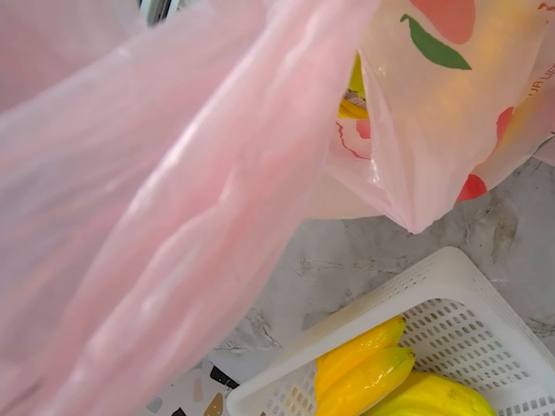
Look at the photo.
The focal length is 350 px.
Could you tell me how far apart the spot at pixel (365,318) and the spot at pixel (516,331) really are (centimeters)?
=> Approximately 11.7 cm
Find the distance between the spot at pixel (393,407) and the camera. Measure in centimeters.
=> Approximately 43.0 cm
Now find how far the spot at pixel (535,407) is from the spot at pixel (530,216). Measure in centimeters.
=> Approximately 21.5 cm
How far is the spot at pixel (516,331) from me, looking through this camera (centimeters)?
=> Approximately 23.6 cm
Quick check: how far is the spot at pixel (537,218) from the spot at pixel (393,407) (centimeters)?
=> Approximately 27.2 cm
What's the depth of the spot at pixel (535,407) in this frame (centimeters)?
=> Approximately 36.1 cm
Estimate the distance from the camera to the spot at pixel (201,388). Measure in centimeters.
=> Approximately 69.1 cm
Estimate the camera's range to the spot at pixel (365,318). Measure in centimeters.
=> Approximately 30.3 cm
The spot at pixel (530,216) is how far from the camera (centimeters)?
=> Approximately 28.7 cm
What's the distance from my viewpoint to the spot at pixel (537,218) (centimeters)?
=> Approximately 28.4 cm
